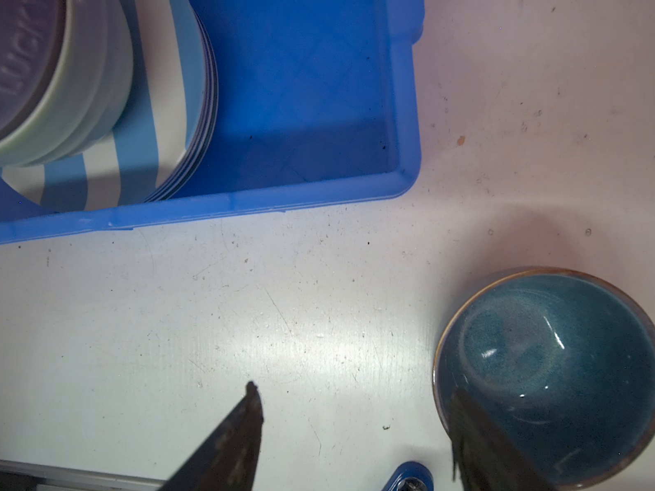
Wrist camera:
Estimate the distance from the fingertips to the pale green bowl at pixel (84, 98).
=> 21.8 cm.
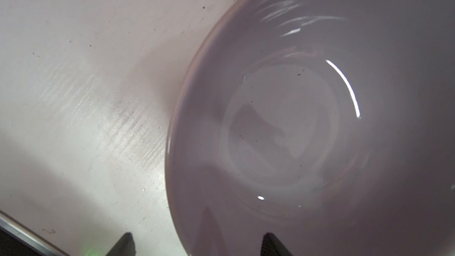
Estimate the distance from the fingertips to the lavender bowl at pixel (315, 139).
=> 11.7 cm.
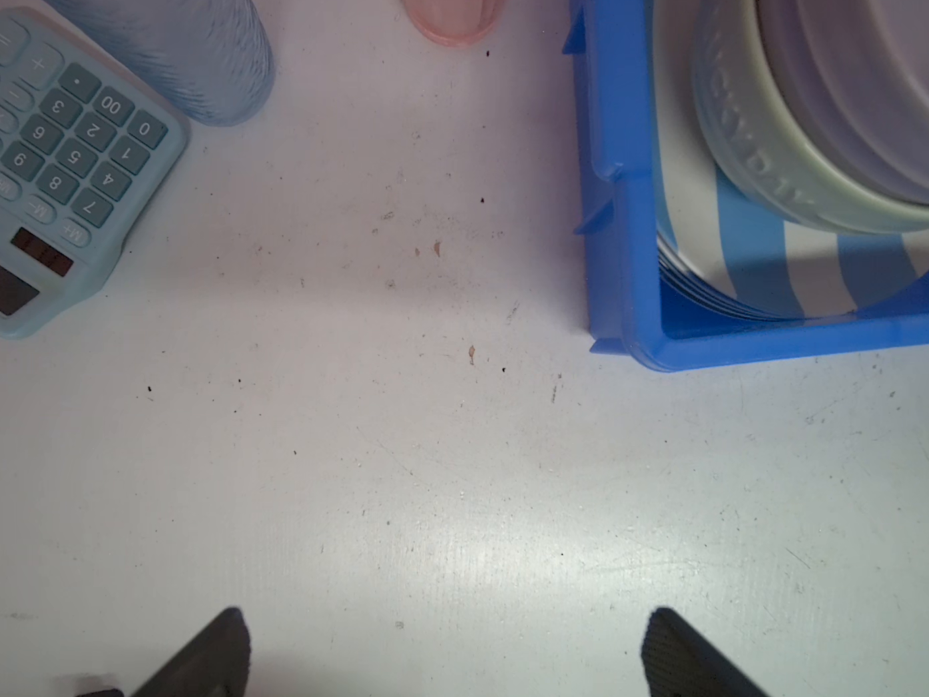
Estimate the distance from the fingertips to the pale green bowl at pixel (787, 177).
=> 19.7 cm.
